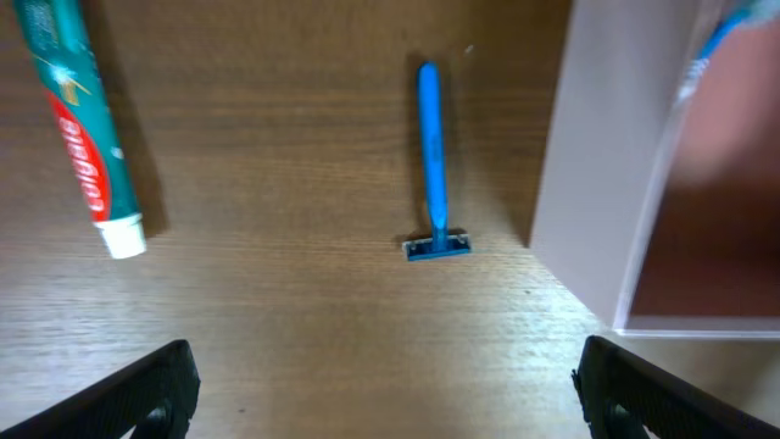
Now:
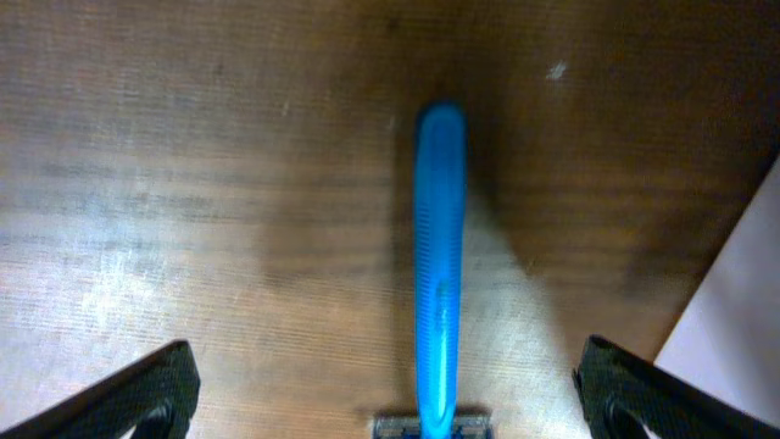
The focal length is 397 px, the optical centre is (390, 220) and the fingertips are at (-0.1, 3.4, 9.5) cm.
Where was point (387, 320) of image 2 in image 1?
[408, 177]
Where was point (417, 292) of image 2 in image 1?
[423, 147]
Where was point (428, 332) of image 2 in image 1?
[429, 163]
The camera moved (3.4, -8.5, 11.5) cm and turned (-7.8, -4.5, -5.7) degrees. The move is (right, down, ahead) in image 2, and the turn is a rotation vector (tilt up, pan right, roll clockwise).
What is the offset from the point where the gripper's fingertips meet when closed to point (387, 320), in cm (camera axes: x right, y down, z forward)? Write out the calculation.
Match in image 1: (408, 177)
Lens distortion: small
Corrected for the turn = (408, 177) rotated by (7.8, 4.5, 5.7) degrees = (447, 124)
Disparity in y = 124 − 320 = -196 px
Pixels from centre = 124 − 220 = -96 px
Depth = (focal length × move down − pixels from centre × move ahead) ÷ disparity = (397 × (-8.5) − (-96) × 11.5) ÷ (-196) = (-3374.5 − (-1104)) ÷ (-196) = -2270.5 ÷ (-196) = 11.6 cm
Right of the camera = (x − centre x) × depth ÷ focal length = (387 − 390) × 11.6 ÷ 397 = -0.1 cm
Down from the camera = (y − centre y) × depth ÷ focal length = (320 − 220) × 11.6 ÷ 397 = 2.9 cm
From the fingertips = (right, down, depth) − fingertips = (-0.1, 2.9, 11.6) − (-0.1, 3.4, 9.5) = (0.0, -0.5, 2.1) cm
Between the fingers? no
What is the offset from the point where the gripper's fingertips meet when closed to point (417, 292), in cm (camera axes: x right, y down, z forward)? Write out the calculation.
Match in image 1: (423, 147)
Lens distortion: small
Corrected for the turn = (423, 147) rotated by (7.8, 4.5, 5.7) degrees = (467, 94)
Disparity in y = 94 − 292 = -198 px
Pixels from centre = 94 − 220 = -126 px
Depth = (focal length × move down − pixels from centre × move ahead) ÷ disparity = (397 × (-8.5) − (-126) × 11.5) ÷ (-198) = (-3374.5 − (-1449)) ÷ (-198) = -1925.5 ÷ (-198) = 9.7 cm
Right of the camera = (x − centre x) × depth ÷ focal length = (417 − 390) × 9.7 ÷ 397 = 0.7 cm
Down from the camera = (y − centre y) × depth ÷ focal length = (292 − 220) × 9.7 ÷ 397 = 1.8 cm
From the fingertips = (right, down, depth) − fingertips = (0.7, 1.8, 9.7) − (-0.1, 3.4, 9.5) = (0.8, -1.6, 0.2) cm
Between the fingers? maybe
